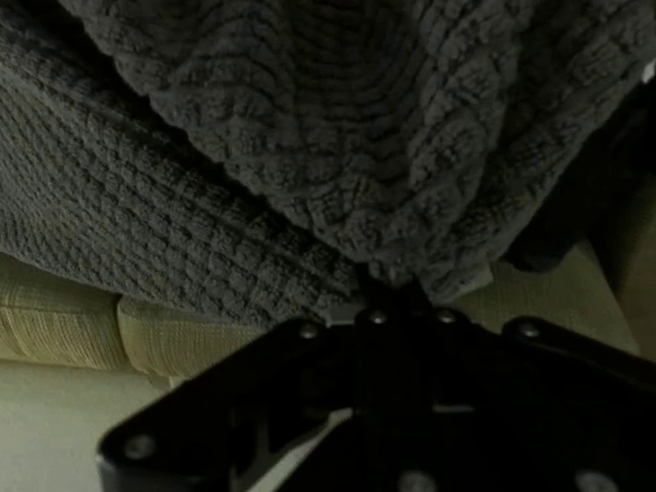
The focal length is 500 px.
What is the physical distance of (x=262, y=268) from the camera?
185 millimetres

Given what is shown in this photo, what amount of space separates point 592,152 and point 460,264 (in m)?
0.287

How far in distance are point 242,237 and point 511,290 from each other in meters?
0.417

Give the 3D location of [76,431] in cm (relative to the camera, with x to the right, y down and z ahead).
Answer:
(-35.3, 26.1, 68.1)

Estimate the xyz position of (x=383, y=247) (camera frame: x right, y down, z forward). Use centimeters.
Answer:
(1.7, 0.0, 15.9)

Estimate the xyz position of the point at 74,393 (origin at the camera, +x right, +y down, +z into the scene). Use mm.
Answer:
(-373, 218, 713)

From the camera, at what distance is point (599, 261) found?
61.9 centimetres

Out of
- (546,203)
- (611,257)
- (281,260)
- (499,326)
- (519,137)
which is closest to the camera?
(519,137)

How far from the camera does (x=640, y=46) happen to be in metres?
0.136

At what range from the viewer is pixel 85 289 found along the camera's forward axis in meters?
0.557

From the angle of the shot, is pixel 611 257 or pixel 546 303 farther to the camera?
pixel 611 257

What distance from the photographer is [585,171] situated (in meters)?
0.396

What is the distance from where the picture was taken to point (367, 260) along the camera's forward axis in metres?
0.161

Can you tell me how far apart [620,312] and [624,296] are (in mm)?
52

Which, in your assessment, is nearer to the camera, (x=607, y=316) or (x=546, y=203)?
(x=546, y=203)

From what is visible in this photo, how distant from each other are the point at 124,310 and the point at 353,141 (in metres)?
0.466

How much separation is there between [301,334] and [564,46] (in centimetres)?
10.9

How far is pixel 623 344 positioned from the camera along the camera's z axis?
1.687 ft

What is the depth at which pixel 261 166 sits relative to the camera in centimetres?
15.8

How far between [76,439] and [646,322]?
74.5 cm

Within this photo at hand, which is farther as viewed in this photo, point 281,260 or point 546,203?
point 546,203

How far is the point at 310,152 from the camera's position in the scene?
15.9 cm

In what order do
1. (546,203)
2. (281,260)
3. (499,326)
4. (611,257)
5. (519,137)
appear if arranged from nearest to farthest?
(519,137)
(281,260)
(546,203)
(499,326)
(611,257)
